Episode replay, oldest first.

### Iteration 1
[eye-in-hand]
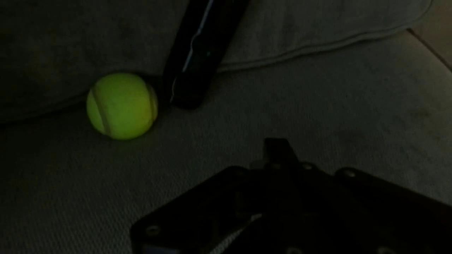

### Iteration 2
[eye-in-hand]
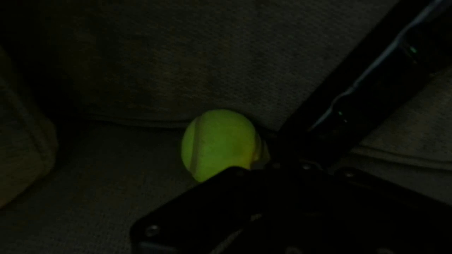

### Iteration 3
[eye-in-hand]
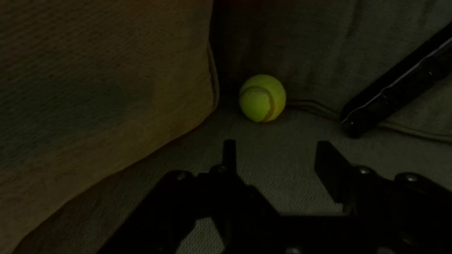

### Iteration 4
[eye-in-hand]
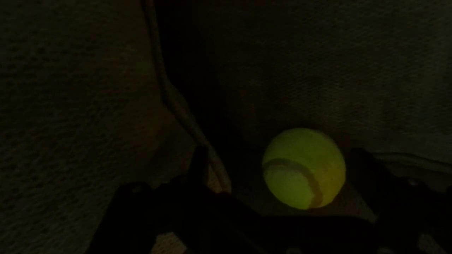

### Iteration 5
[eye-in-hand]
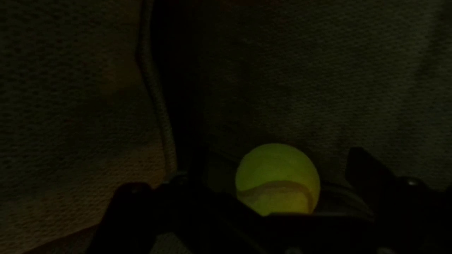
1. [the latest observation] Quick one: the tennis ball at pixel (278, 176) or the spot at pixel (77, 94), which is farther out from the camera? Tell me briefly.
It's the tennis ball at pixel (278, 176).
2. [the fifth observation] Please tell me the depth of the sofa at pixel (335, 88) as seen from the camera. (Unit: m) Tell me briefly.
It's about 0.178 m away.
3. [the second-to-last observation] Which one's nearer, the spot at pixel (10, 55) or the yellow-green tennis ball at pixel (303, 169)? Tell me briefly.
It looks like the spot at pixel (10, 55) is nearer.
